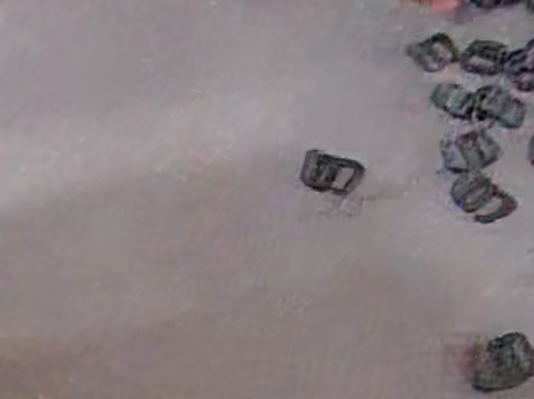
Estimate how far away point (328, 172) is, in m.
0.537
